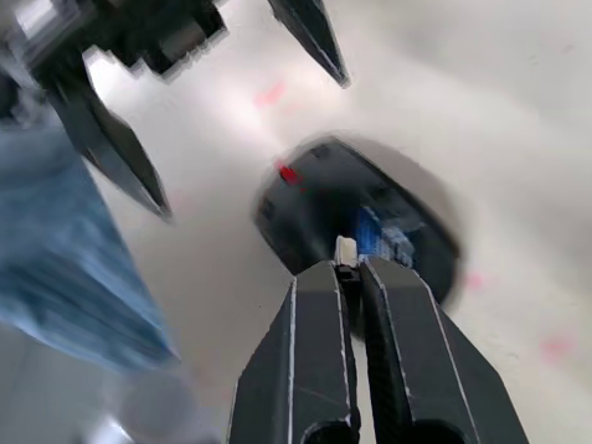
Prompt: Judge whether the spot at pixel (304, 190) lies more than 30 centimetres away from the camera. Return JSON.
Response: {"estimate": false}

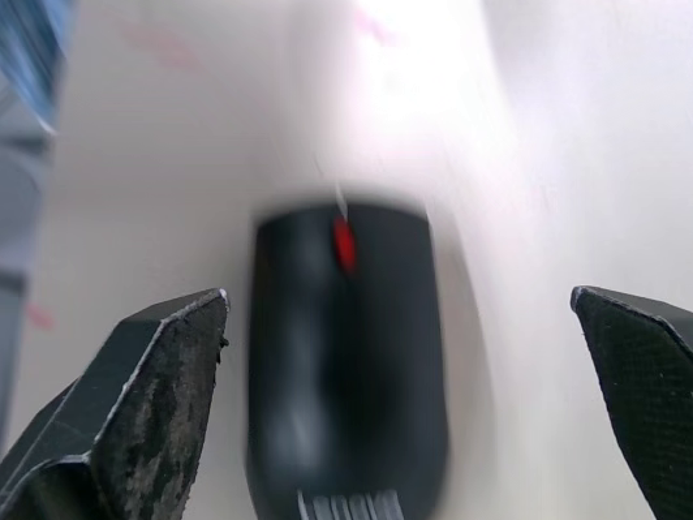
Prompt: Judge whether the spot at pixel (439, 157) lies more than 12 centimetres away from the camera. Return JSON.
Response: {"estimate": true}

